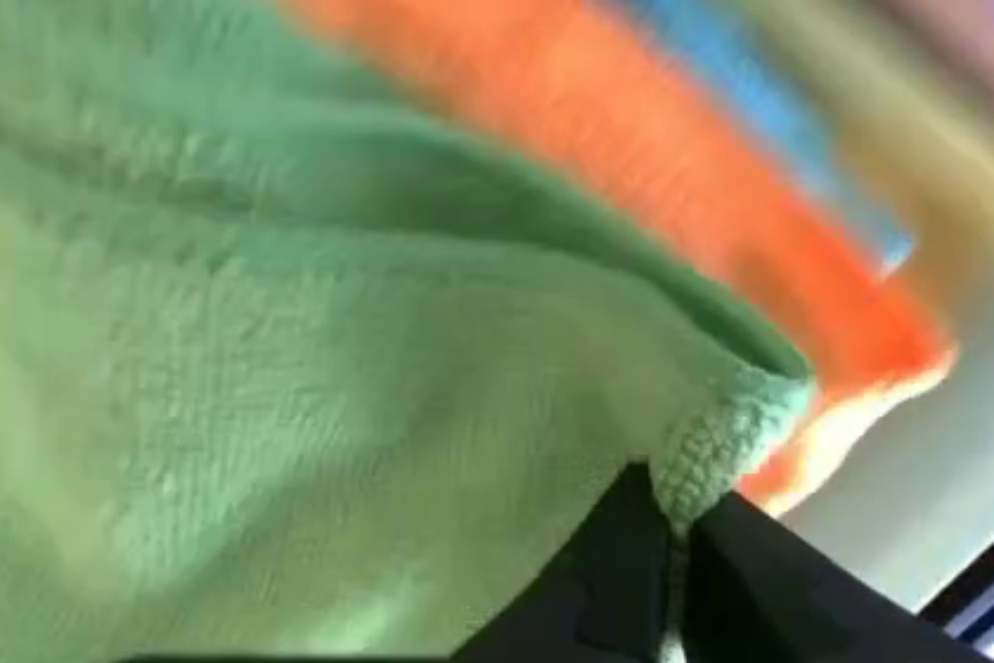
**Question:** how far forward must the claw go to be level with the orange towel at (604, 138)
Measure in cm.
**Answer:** 3.6 centimeters.

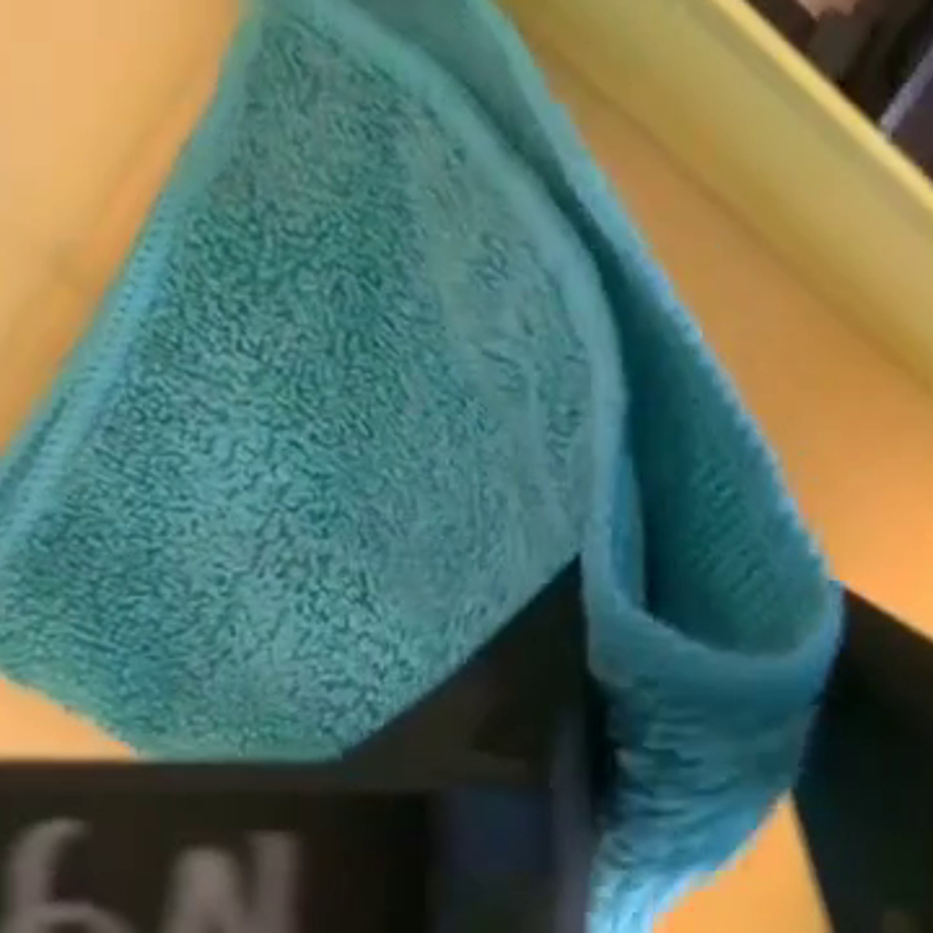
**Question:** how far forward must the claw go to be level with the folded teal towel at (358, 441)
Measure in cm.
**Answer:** 4.7 centimeters.

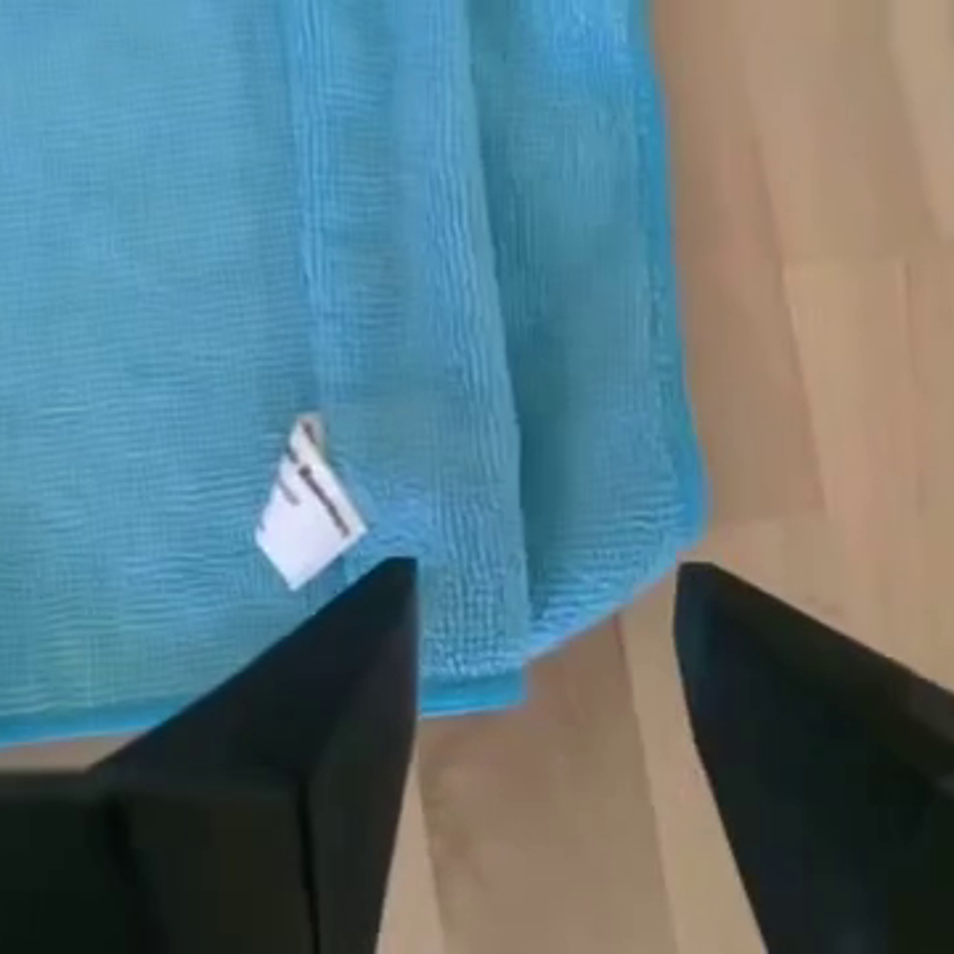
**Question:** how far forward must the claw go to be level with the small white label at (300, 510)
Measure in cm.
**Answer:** 5.9 centimeters.

